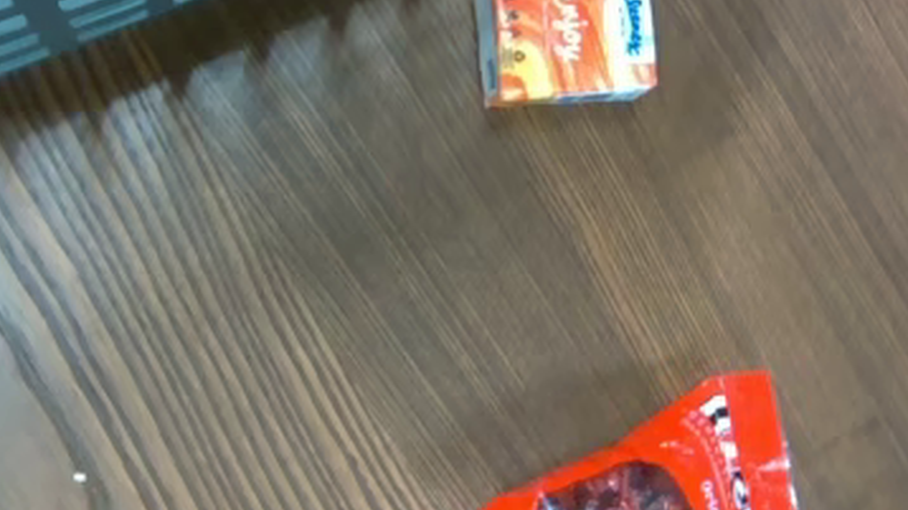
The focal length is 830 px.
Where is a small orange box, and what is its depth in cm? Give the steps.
Location: (566, 21)
Endpoints: (479, 41), (654, 33)
Size in the image = √((654 − 479)² + (41 − 33)²) = 175 px
Real size ≈ 7.7 cm
Depth = focal length × real size ÷ size in the image = 830 × 7.7 ÷ 175 = 36.5 cm
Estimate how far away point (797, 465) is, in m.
0.406
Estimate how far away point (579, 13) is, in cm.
34.7
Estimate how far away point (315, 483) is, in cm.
35.4
